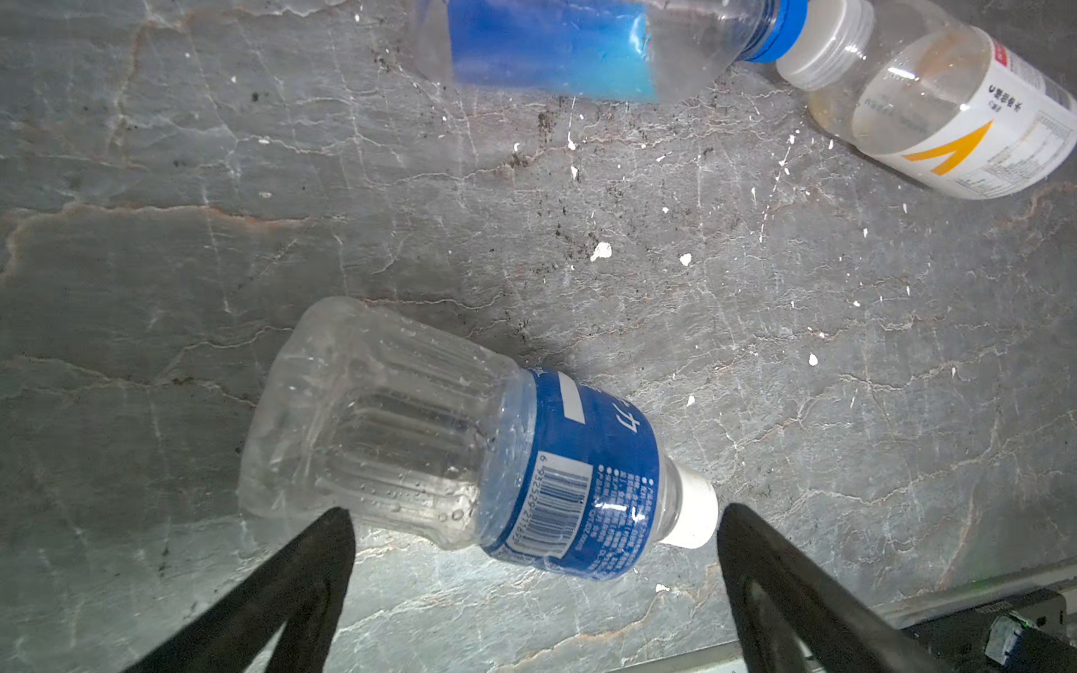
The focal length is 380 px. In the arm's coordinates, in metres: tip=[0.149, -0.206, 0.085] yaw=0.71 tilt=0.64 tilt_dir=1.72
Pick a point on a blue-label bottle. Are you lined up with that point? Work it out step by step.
Blue-label bottle: at (478, 443)
Spot straight below the gripper: (519, 513)
Offset right in the image ≈ -0.012 m
Offset up in the image ≈ 0.020 m
Image right, in the arm's axes = (cos(yaw), sin(yaw)) = (cos(0.71), sin(0.71)) = (0.758, 0.652)
Image up, in the arm's axes = (-sin(yaw), cos(yaw)) = (-0.652, 0.758)
Move = offset right · image right + offset up · image up = -0.012 · (0.758, 0.652) + 0.020 · (-0.652, 0.758) = (-0.022, 0.007) m
Target = tip + move = (0.149, -0.206) + (-0.022, 0.007) = (0.127, -0.199) m
Distance to move = √((-0.022)² + 0.007²) = 0.023 m
Lined up (within 0.02 m)? 0.023 ≥ 0.02, so no
